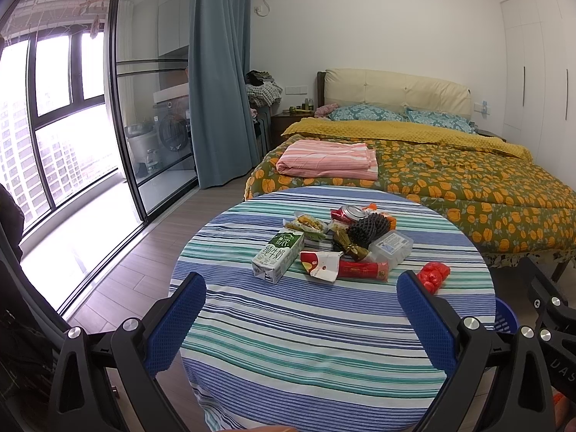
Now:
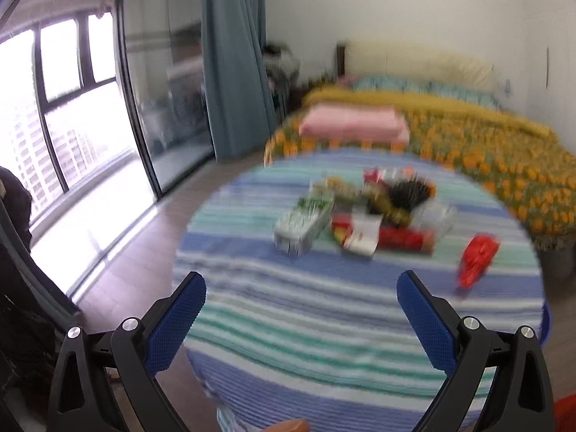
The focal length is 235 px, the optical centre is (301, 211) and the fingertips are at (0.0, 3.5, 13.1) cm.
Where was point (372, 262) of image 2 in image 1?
[334, 287]
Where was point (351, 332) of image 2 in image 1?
[315, 343]
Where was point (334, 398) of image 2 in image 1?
[301, 393]
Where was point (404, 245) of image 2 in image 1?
[361, 273]
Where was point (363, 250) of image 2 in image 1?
[326, 278]
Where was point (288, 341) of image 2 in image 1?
[264, 350]
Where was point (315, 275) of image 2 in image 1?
[287, 298]
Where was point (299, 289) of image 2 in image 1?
[273, 309]
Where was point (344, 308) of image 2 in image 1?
[310, 324]
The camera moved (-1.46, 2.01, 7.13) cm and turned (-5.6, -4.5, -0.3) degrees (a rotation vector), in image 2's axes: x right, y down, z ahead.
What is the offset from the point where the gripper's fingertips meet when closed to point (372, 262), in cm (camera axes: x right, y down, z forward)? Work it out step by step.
In image 1: (334, 287)
Lens distortion: too large to triangulate
Depth: about 31.7 cm
Right of the camera: about 10.1 cm
Down from the camera: about 7.2 cm
From the fingertips = (right, down, depth) - fingertips = (10.1, 7.2, 31.7) - (0.0, 3.5, 13.1) = (10.1, 3.7, 18.6) cm
If I closed now, would that point be between the fingertips? no
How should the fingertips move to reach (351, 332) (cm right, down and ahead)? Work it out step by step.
In image 1: (315, 343)
Lens distortion: too large to triangulate
Depth: about 23.1 cm
Right of the camera: about 5.5 cm
Down from the camera: about 13.4 cm
From the fingertips = (right, down, depth) - fingertips = (5.5, 13.4, 23.1) - (0.0, 3.5, 13.1) = (5.5, 9.9, 10.0) cm
If I closed now, would that point be between the fingertips? no
